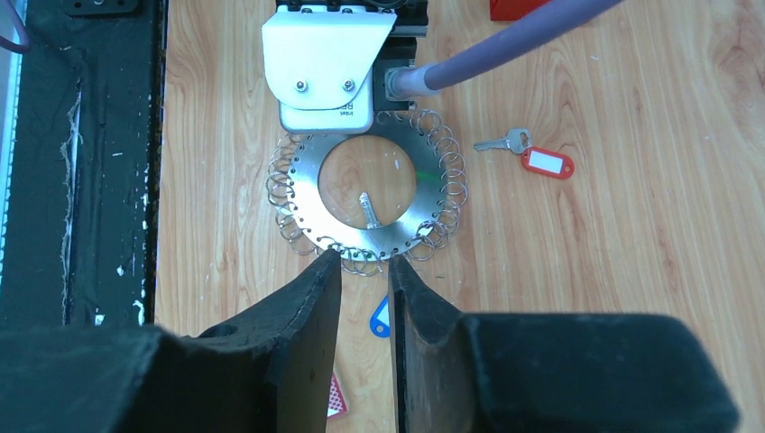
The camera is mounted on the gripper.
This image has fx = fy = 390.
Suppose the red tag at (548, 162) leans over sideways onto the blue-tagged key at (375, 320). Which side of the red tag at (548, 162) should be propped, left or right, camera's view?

Left.

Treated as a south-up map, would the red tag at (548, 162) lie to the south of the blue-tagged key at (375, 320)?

Yes.

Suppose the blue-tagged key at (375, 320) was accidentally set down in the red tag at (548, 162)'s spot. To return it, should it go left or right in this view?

Left.

